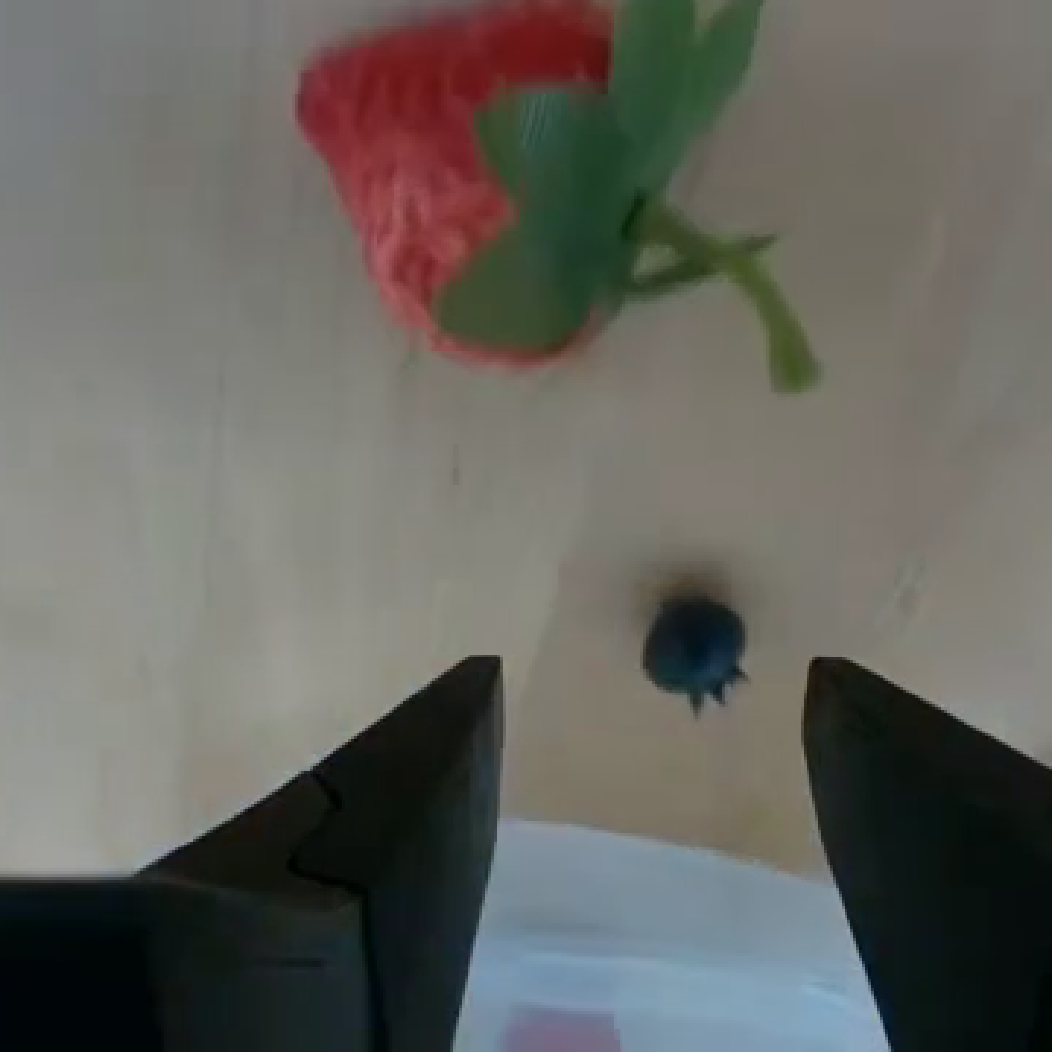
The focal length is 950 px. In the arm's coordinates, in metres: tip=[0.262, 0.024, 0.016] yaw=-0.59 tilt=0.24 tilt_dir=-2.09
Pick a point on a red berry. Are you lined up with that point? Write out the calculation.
Red berry: pixel (401, 86)
Spot straight below the gripper: (641, 535)
Gap right in the picture ≈ -0.024 m
Gap up in the picture ≈ 0.065 m
Picture right, in the arm's axes = (cos(yaw), sin(yaw)) = (cos(-0.59), sin(-0.59)) = (0.831, -0.556)
Picture up, in the arm's axes = (-sin(yaw), cos(yaw)) = (0.556, 0.831)
Move = gap right × picture right + gap up × picture up = -0.024 × (0.831, -0.556) + 0.065 × (0.556, 0.831) = (0.016, 0.067) m
New position = tip + move = (0.262, 0.024) + (0.016, 0.067) = (0.278, 0.091) m
Length of the move = √(0.016² + 0.067²) = 0.069 m
Lined up (within 0.02 m)? 0.069 ≥ 0.02, so no
